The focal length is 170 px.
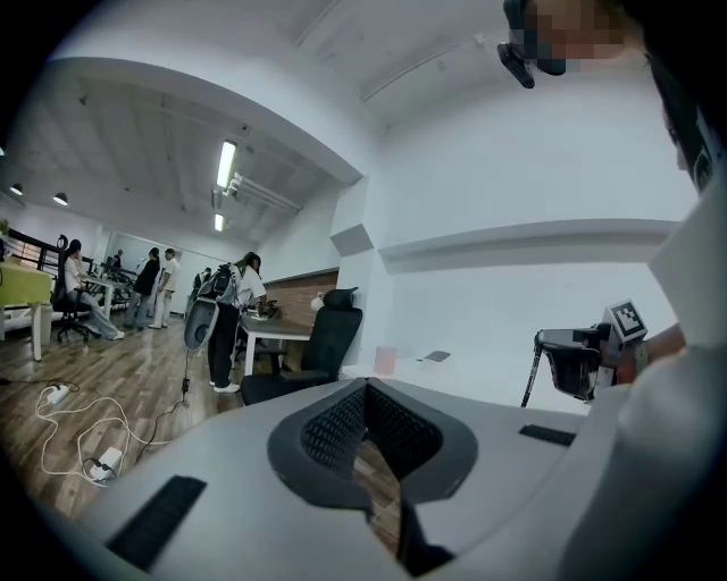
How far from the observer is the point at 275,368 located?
1144 mm

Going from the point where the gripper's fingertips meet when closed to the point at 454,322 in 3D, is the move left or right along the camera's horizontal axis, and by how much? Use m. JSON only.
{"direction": "right", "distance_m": 0.536}

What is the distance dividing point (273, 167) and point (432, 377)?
3522 mm

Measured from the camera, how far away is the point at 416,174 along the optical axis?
116.4 centimetres

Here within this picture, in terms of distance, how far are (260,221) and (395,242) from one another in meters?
4.393

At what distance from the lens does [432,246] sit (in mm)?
1088

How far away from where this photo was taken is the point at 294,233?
2842 millimetres

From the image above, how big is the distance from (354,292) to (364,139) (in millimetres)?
1497

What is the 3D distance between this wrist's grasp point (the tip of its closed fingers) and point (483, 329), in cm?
97.1

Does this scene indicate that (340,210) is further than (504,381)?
Yes

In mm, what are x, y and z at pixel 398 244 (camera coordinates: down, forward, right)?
(-331, 1158, 243)

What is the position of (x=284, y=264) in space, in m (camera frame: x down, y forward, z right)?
(-0.473, 2.832, -1.379)

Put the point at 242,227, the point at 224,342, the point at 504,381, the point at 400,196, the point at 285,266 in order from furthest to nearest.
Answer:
1. the point at 242,227
2. the point at 285,266
3. the point at 224,342
4. the point at 400,196
5. the point at 504,381

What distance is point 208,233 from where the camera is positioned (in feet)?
12.941

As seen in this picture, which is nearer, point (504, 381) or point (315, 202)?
point (504, 381)

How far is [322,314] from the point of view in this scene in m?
1.328

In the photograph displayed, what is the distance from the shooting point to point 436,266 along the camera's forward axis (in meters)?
1.089

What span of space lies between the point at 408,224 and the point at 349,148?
0.880 metres

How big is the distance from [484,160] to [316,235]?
1.980m

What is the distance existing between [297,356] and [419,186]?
2401 mm

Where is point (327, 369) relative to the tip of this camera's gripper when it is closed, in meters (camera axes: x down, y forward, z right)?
(0.443, 0.917, -0.235)

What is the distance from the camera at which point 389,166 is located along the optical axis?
1.415 metres

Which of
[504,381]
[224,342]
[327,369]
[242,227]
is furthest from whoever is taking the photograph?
[242,227]

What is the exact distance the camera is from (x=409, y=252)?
4.079 ft

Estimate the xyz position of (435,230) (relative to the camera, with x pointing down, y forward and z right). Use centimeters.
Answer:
(-37.5, 97.3, 44.3)

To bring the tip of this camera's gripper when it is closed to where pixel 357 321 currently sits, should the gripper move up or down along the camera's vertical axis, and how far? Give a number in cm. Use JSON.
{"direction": "down", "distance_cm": 13.0}

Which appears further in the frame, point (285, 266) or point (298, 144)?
point (285, 266)
